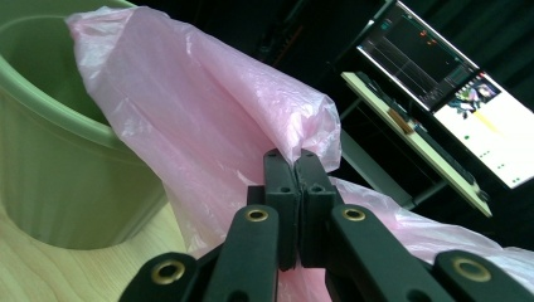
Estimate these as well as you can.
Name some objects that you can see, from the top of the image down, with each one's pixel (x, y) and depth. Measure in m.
1. computer monitor: [411, 53]; 1.644 m
2. computer monitor: [481, 115]; 1.550 m
3. wooden desk: [428, 154]; 1.390 m
4. green trash bin: [67, 180]; 0.209 m
5. wooden desk: [30, 269]; 0.257 m

